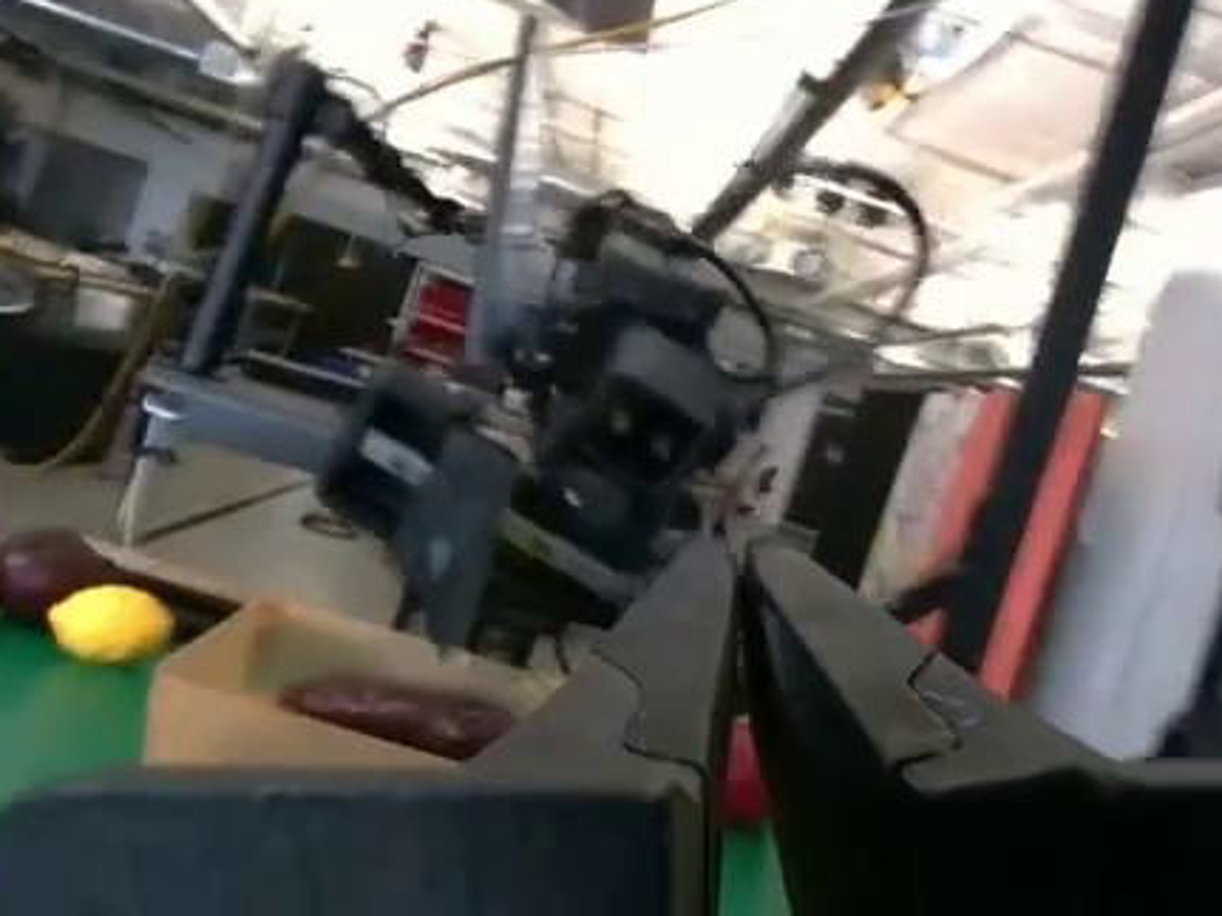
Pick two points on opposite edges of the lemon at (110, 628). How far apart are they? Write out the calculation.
Actual size ≈ 5.1 cm
Edge pixels: (110, 585), (110, 662)
Size in the image = 662 - 585 = 77 px
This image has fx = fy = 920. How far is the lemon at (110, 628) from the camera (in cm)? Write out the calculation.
Distance = focal length · actual size / size in the image = 920 · 5.1 / 77 = 60.9 cm
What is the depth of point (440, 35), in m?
4.36
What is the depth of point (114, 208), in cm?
462.6
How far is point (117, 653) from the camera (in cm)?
61.3
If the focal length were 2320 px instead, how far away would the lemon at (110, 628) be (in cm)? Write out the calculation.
Distance = focal length · actual size / size in the image = 2320 · 5.1 / 77 = 153.7 cm
